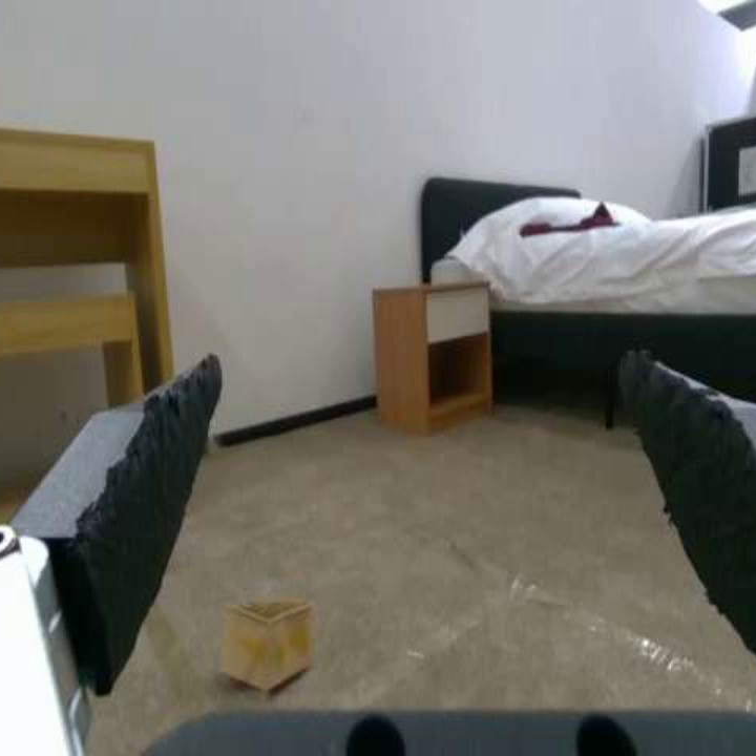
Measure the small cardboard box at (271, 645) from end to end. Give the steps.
True size: about 14.8 cm
Endpoints: (222, 645), (313, 645)
Size in the image = 313 - 222 = 91 px
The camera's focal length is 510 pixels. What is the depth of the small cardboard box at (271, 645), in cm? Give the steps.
Distance from the camera = focal length * true size / size in the image = 510 * 14.8 / 91 = 82.9 cm
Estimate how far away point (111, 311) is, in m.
1.363
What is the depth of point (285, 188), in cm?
217.5
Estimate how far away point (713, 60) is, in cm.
446.7
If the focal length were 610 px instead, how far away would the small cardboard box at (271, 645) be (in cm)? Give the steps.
Distance from the camera = focal length * true size / size in the image = 610 * 14.8 / 91 = 99.2 cm
